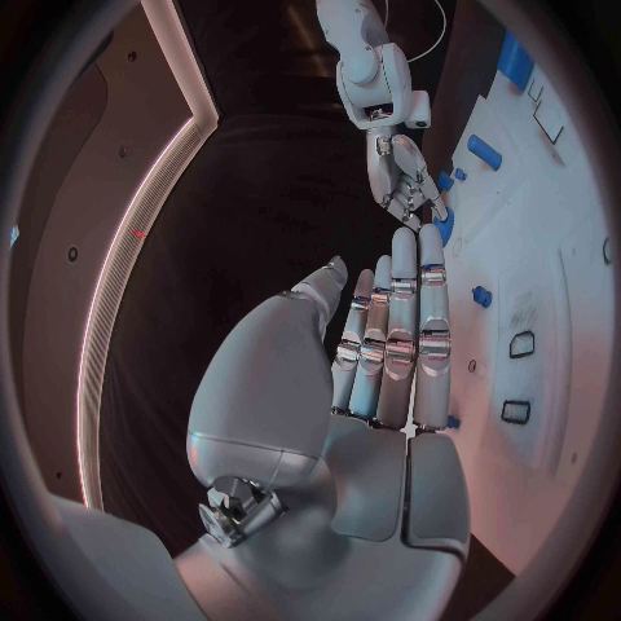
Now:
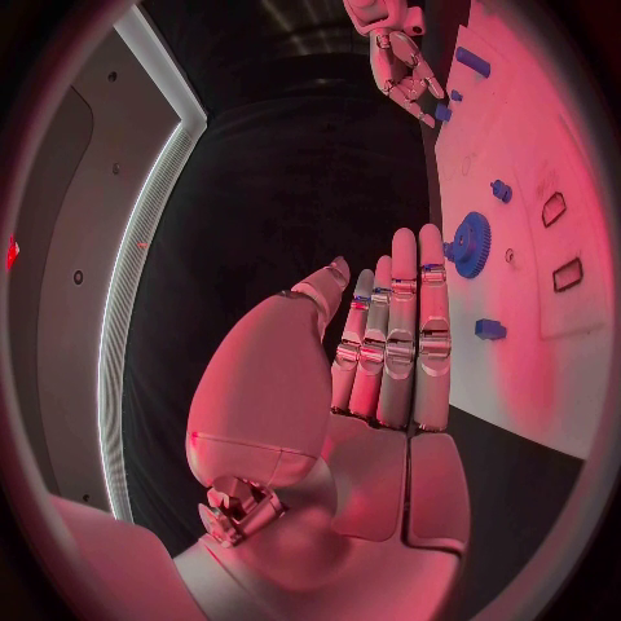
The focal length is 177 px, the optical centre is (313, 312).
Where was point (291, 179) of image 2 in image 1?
[292, 202]
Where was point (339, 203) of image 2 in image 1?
[335, 237]
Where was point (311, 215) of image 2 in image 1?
[306, 243]
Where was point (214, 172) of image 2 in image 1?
[218, 176]
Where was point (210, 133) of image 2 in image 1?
[220, 135]
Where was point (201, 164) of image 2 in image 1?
[207, 164]
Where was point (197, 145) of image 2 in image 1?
[205, 143]
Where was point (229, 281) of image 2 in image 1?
[220, 292]
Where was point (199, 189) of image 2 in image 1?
[202, 190]
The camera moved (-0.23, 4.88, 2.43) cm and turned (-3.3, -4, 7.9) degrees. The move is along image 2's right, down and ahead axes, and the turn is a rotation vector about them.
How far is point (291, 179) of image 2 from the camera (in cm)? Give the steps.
Same point in image 1: (292, 202)
Lens distortion: too large to triangulate
Estimated depth ~ 73.9 cm
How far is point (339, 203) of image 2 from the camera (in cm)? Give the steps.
Same point in image 1: (335, 237)
Lens distortion: too large to triangulate
Estimated depth ~ 67.9 cm
